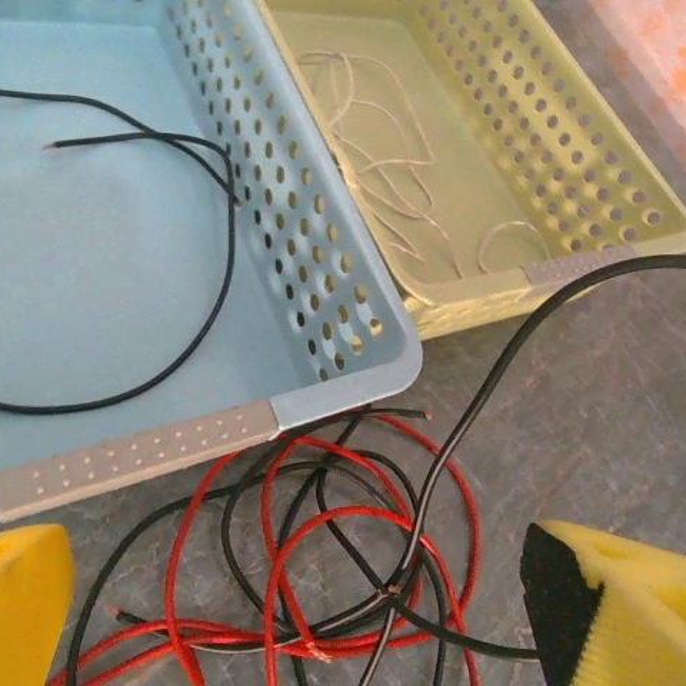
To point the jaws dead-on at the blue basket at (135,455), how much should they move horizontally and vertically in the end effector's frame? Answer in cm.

The alignment correction needed for the blue basket at (135,455) in the end effector's frame is 4.3 centimeters to the left and 2.1 centimeters down.

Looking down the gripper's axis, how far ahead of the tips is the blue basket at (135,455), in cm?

Roughly 5.4 centimeters ahead of the tips.

